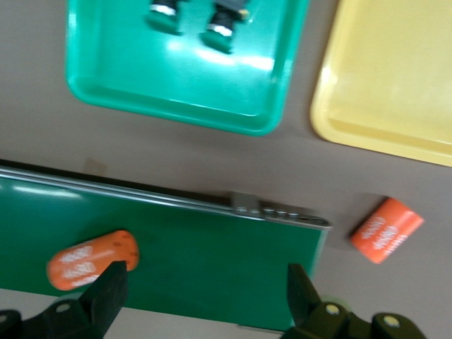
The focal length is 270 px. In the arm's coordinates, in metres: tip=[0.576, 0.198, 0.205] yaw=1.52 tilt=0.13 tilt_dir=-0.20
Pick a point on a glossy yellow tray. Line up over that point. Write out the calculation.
Glossy yellow tray: at (383, 95)
Going straight down, the gripper lands at: (221, 177)
Offset right in the picture ≈ 0.201 m
Offset up in the picture ≈ 0.103 m
Picture right, in the arm's axes = (cos(yaw), sin(yaw)) = (cos(1.52), sin(1.52)) = (0.051, 0.999)
Picture up, in the arm's axes = (-sin(yaw), cos(yaw)) = (-0.999, 0.051)
Move = offset right × picture right + offset up × picture up = 0.201 × (0.051, 0.999) + 0.103 × (-0.999, 0.051) = (-0.093, 0.206) m
Goal = tip + move = (0.576, 0.198) + (-0.093, 0.206) = (0.483, 0.404) m
Distance to move = √((-0.093)² + 0.206²) = 0.226 m
Lined up before moving (within 0.02 m)? 0.226 ≥ 0.02, so no
